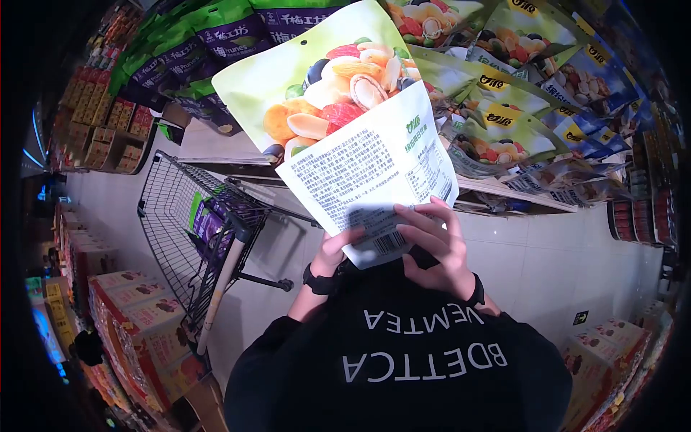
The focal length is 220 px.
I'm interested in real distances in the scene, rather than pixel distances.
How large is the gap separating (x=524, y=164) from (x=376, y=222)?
0.41m

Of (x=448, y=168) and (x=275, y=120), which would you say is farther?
(x=448, y=168)

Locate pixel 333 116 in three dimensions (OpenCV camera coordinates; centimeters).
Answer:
(-2.2, -9.2, 19.8)

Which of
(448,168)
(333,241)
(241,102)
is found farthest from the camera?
(448,168)

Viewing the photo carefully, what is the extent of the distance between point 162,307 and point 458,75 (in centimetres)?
217.5

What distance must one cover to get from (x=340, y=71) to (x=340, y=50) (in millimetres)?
27

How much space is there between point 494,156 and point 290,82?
1.368ft

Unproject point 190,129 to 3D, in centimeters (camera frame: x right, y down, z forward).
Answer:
(-67.8, -34.3, 66.5)

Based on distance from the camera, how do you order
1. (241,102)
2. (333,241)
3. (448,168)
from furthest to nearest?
(448,168), (333,241), (241,102)

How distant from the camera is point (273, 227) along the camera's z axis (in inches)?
56.99

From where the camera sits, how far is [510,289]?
1301 mm

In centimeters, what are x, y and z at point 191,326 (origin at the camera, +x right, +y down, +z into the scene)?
(-55.5, 38.2, 51.8)

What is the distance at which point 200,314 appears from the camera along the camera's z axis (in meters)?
0.57

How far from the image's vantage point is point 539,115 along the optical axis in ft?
1.06

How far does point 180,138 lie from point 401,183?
3.049 feet

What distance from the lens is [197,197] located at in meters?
0.77

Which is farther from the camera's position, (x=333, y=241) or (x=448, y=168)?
(x=448, y=168)

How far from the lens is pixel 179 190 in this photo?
973 mm

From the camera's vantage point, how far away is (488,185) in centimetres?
58.5

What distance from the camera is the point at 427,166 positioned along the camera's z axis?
263 mm

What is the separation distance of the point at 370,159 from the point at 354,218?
77 mm

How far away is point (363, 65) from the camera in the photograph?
0.623ft

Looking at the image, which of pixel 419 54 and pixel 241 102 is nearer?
pixel 241 102
